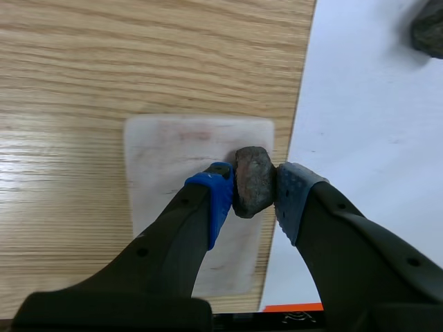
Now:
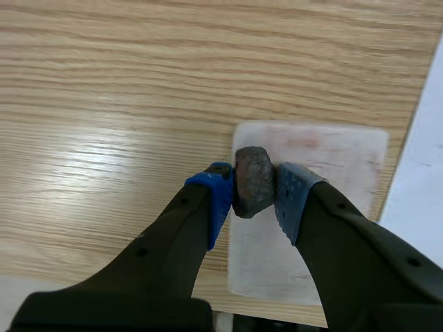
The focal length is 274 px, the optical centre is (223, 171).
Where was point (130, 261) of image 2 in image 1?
on the gripper
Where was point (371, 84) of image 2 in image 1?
[256, 76]
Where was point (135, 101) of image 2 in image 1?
[6, 96]
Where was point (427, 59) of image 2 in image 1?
[302, 53]
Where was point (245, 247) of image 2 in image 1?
hidden
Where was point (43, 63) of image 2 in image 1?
out of view
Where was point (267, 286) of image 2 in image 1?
hidden
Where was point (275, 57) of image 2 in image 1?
[160, 48]
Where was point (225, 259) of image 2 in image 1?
hidden
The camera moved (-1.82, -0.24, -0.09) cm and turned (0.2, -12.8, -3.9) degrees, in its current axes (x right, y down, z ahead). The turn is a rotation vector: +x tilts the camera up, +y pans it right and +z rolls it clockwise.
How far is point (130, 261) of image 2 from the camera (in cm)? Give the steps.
In image 1: it moves with the camera, so can't triangulate
Depth: about 7.7 cm
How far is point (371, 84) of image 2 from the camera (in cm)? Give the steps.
In image 1: (256, 76)
Lens distortion: small
Without the rotation = (256, 76) rotated by (-0.2, 12.8, 3.9) degrees = (328, 76)
Parallax in x = 328 - 371 = -43 px
Pixels from centre = 328 - 223 = 105 px
Depth = (focal length * move right - pixels from centre * move ahead) / parallax = (274 * (-1.82) - 105 * (-0.09)) / (-43) = (-498.68 - (-9.45)) / (-43) = -489.23 / (-43) = 11.4 cm
